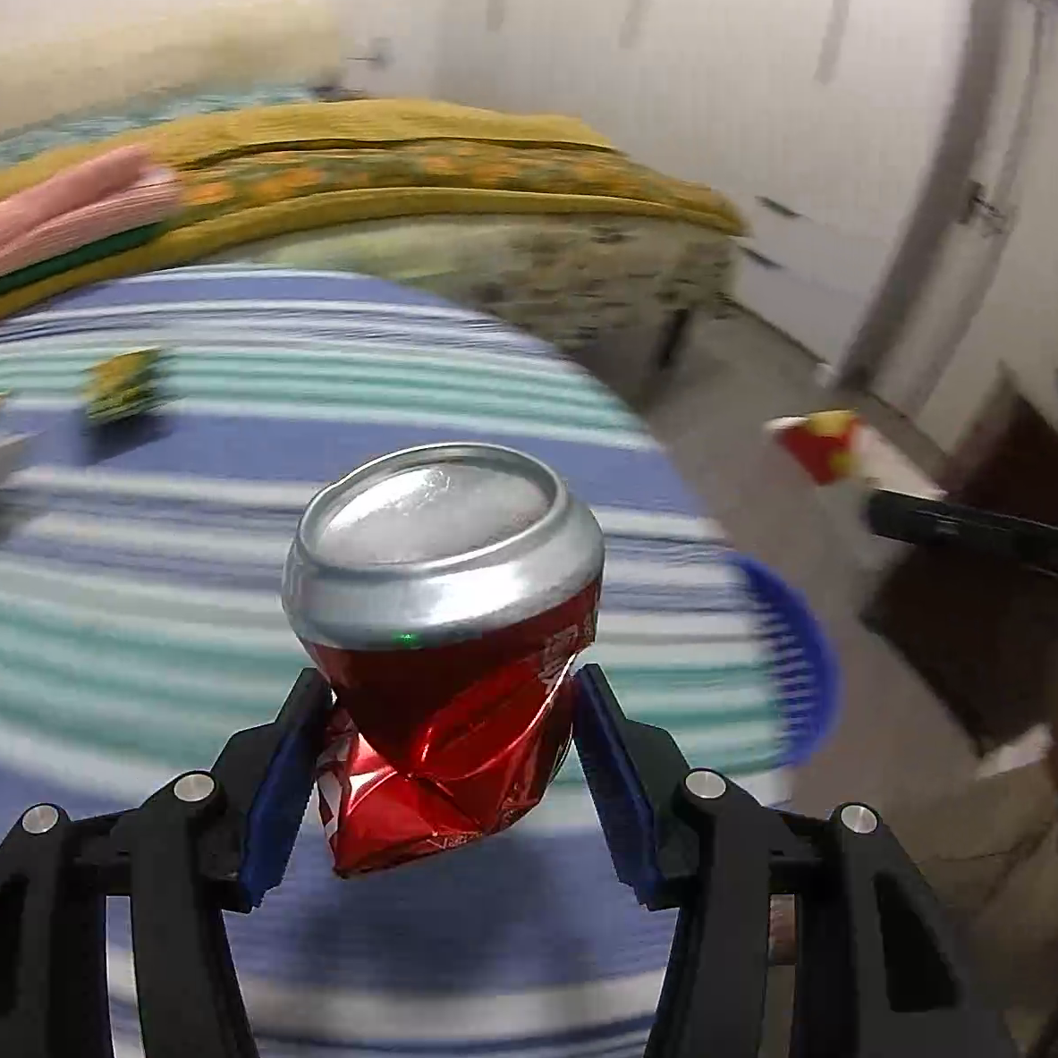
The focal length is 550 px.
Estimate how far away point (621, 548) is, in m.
0.253
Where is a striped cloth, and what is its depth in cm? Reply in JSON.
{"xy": [97, 655], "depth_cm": 17.7}
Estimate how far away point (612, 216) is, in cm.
77.7
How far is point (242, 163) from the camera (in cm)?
63.1
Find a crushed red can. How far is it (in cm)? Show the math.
Pixel: (445, 570)
Endpoints: (322, 672), (595, 624)
Apparent size = √((595 − 322)² + (672 − 624)²) = 277 px
True size ≈ 4.6 cm
Distance = focal length × true size / apparent size = 550 × 4.6 / 277 = 9.1 cm
